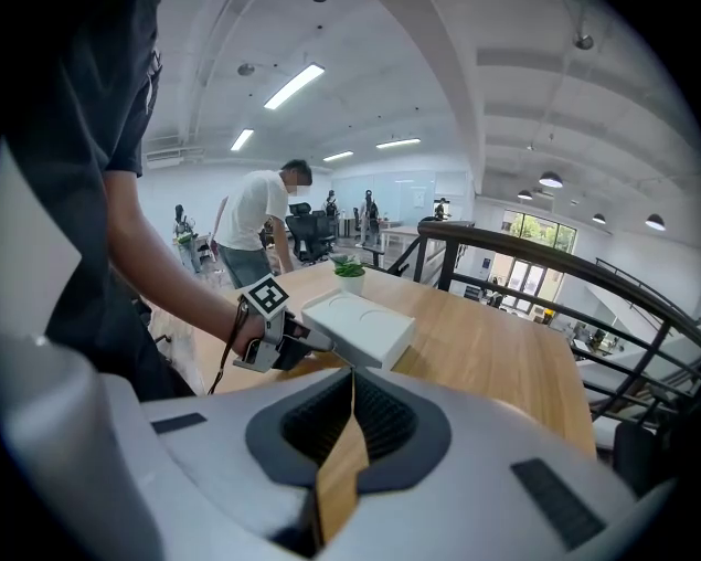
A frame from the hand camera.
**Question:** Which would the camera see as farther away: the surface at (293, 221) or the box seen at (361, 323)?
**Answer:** Comparing how far the surface at (293, 221) and the box seen at (361, 323) are from the camera, the farther is the surface at (293, 221).

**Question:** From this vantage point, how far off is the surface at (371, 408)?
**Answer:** By my estimate, the surface at (371, 408) is 0.08 m from the camera.

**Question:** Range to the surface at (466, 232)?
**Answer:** From the lens, the surface at (466, 232) is about 0.65 m away.

